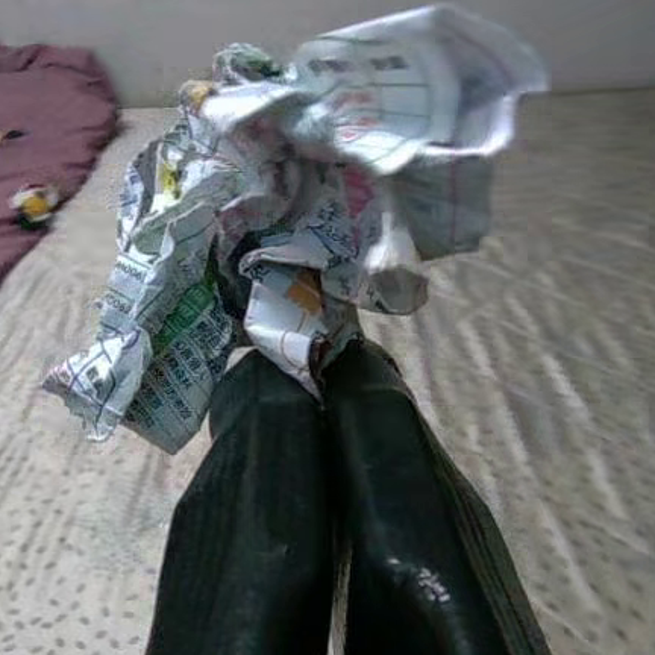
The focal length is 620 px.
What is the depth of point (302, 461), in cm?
6.6
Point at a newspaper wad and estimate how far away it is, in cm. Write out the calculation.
Position in the image: (307, 182)
Edges: (86, 424), (472, 15)
Size in the image = sqrt((472 - 86)^2 + (424 - 15)^2) = 562 px
True size: about 7.5 cm
Distance = focal length * true size / size in the image = 620 * 7.5 / 562 = 8.3 cm
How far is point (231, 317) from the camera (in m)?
0.096
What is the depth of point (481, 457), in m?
0.546
